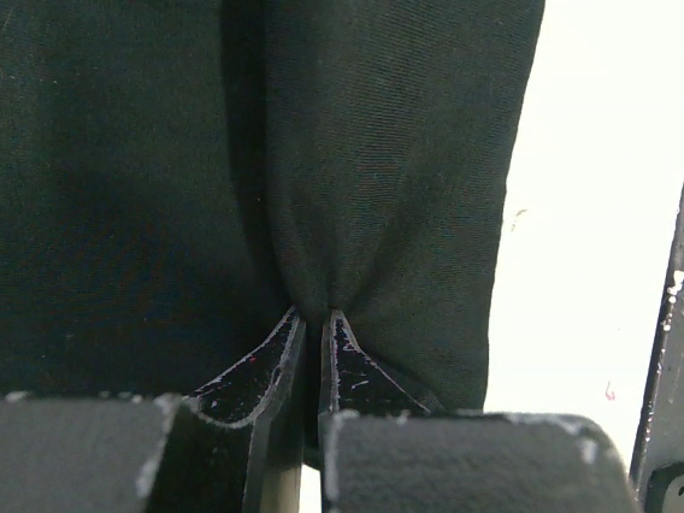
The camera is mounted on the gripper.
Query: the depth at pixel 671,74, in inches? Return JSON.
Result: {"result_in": 8.6}
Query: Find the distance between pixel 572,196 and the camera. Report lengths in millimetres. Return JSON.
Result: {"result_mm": 204}
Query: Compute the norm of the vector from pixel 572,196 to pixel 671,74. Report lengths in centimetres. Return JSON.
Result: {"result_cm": 8.1}
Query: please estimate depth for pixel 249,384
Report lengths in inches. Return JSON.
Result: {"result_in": 3.3}
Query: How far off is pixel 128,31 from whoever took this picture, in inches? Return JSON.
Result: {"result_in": 4.6}
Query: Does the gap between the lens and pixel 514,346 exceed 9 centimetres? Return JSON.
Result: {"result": true}
